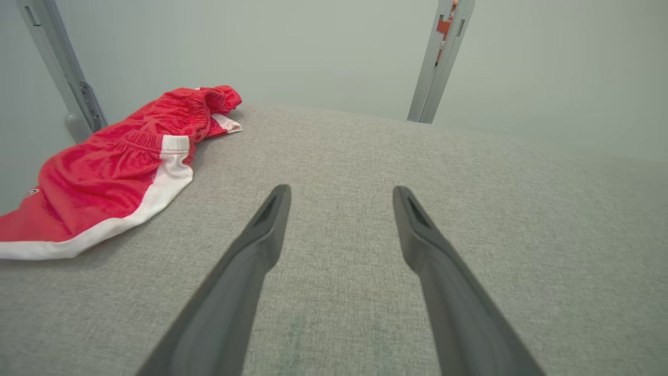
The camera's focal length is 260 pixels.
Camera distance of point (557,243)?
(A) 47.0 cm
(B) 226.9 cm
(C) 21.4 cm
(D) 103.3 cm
C
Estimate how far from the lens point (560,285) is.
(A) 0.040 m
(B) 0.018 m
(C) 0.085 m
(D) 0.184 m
D
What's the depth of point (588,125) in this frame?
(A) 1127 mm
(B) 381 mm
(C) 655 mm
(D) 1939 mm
C
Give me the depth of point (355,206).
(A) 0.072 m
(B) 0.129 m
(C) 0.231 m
C
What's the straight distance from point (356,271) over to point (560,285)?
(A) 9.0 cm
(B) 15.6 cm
B
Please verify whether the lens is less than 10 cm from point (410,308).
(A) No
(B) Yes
A
